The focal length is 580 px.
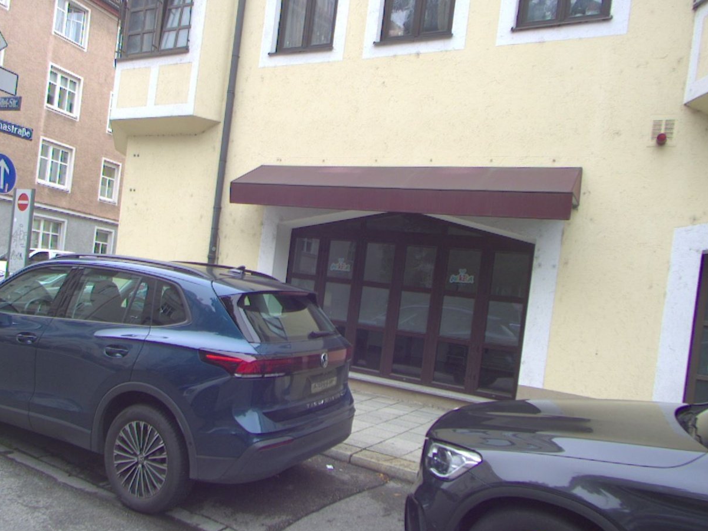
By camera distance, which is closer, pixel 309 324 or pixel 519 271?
pixel 309 324

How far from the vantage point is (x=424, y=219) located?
29.9 feet

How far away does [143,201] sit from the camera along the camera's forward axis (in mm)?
10777

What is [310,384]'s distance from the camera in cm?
396

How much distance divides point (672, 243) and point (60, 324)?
6.75m

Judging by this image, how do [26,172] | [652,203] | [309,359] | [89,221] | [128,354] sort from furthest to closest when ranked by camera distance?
[89,221], [26,172], [652,203], [309,359], [128,354]

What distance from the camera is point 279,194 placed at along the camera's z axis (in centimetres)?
860

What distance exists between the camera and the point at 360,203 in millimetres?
8097

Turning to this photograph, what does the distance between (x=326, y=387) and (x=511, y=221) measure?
15.4 feet

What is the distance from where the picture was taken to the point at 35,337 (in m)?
4.20

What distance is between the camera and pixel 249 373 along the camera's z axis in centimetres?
360

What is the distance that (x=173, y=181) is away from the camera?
10.5 meters

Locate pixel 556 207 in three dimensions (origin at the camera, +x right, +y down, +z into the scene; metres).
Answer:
(2.33, -0.64, 7.12)

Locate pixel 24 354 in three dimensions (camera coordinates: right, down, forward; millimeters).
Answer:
(-2489, 643, 4134)

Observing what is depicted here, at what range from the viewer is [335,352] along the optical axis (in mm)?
4305

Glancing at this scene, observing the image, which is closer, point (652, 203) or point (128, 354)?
point (128, 354)

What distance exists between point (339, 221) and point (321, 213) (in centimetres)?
43

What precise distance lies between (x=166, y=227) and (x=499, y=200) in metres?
6.06

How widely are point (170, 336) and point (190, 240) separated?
22.2 feet

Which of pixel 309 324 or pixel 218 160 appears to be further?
pixel 218 160

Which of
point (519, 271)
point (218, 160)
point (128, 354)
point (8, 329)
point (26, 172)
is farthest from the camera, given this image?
point (26, 172)

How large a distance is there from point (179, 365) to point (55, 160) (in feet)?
91.3

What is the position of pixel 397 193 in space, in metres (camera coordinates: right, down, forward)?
(0.54, -0.91, 7.89)
